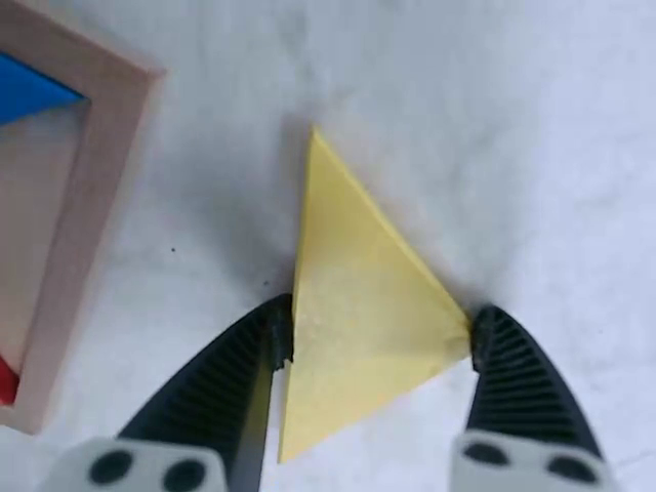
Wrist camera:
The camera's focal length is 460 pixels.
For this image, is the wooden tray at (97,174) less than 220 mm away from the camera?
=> Yes
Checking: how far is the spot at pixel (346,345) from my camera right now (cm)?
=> 12.8 cm
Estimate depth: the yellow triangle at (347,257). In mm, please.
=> 116 mm
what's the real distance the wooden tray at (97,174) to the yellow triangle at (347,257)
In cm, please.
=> 6.2 cm
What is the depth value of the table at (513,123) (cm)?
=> 10.7 cm
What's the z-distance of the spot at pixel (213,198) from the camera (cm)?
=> 11.8 cm
